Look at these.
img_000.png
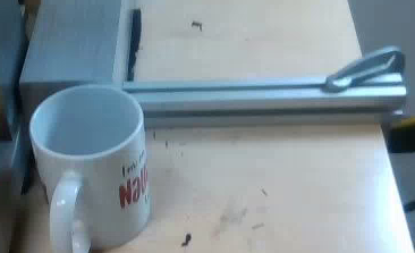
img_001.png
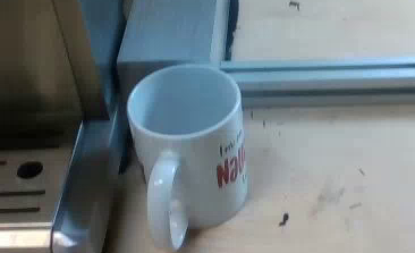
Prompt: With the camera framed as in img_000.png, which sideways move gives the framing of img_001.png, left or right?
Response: left

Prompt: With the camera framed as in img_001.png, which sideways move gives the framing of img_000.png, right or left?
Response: right

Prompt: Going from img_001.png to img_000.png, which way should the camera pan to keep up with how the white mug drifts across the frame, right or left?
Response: left

